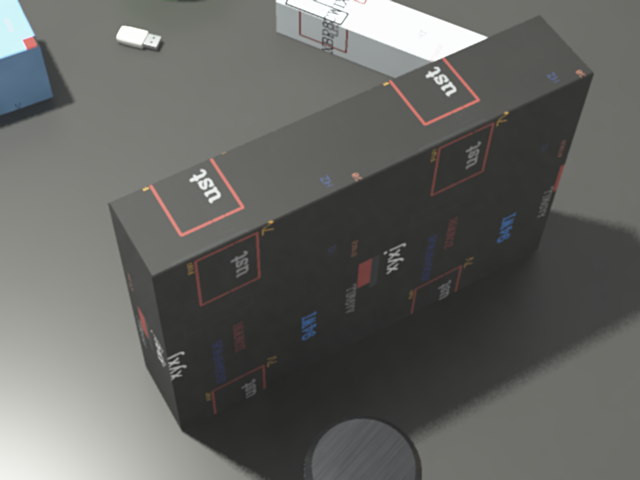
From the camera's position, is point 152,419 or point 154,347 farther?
point 152,419

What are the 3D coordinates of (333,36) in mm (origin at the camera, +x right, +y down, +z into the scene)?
(11, -168, 961)

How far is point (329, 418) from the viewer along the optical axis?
79.5cm

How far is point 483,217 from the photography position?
0.782m

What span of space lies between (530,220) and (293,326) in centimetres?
19.4

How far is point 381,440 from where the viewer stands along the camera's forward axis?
656mm

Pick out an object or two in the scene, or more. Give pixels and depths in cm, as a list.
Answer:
- USB stick (138, 38): 97.4 cm

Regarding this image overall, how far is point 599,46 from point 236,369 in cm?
44.9

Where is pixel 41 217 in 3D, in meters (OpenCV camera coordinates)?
(-0.212, -0.017, 0.883)

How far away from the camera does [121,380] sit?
2.652 feet

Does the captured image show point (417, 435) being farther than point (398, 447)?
Yes

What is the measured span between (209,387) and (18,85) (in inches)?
12.53

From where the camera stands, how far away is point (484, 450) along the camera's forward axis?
784 mm

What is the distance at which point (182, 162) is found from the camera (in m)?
0.914

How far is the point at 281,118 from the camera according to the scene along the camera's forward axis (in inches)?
37.02

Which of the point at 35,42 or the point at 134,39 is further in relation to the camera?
the point at 134,39

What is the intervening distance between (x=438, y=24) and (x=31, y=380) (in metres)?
0.429

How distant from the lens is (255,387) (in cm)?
79.6
